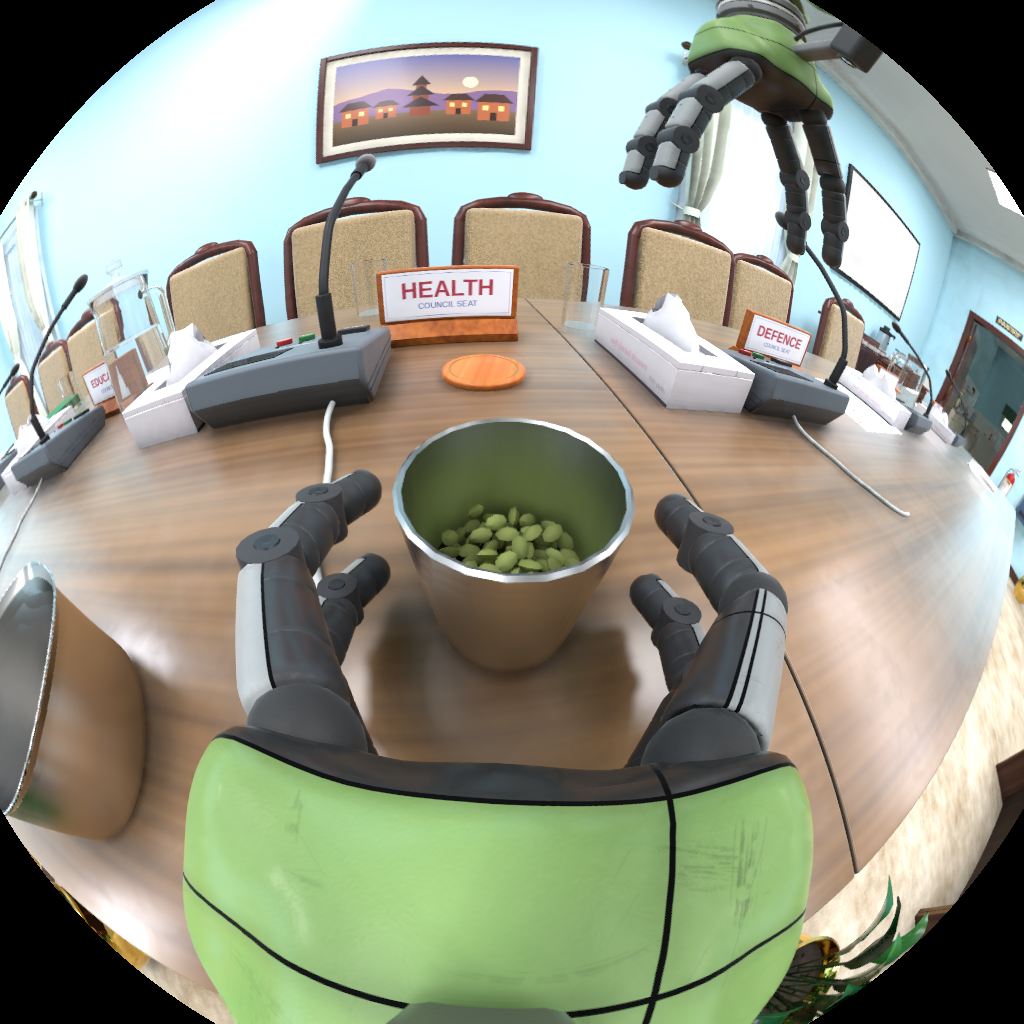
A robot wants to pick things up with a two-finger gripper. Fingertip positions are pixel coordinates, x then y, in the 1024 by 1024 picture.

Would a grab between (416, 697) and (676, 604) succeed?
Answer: No

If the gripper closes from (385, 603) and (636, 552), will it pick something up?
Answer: Yes

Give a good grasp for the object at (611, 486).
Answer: [[404, 587], [608, 603]]

